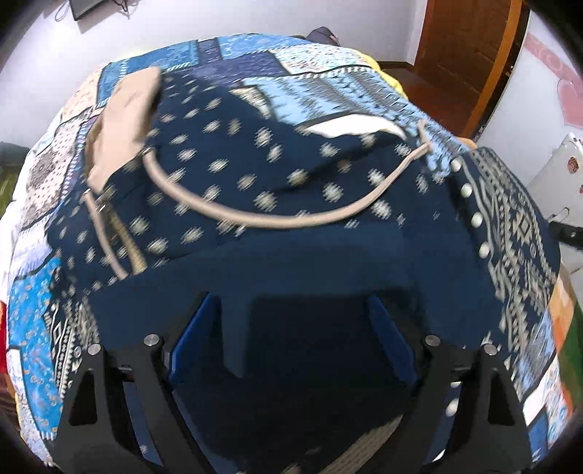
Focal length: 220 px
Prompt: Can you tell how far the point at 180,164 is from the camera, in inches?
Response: 5.7

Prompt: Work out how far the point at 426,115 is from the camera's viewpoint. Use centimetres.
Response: 19.8

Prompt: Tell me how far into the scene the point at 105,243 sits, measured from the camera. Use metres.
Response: 0.139

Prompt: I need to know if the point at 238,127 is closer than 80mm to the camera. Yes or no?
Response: no

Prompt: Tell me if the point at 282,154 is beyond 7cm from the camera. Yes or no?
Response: yes

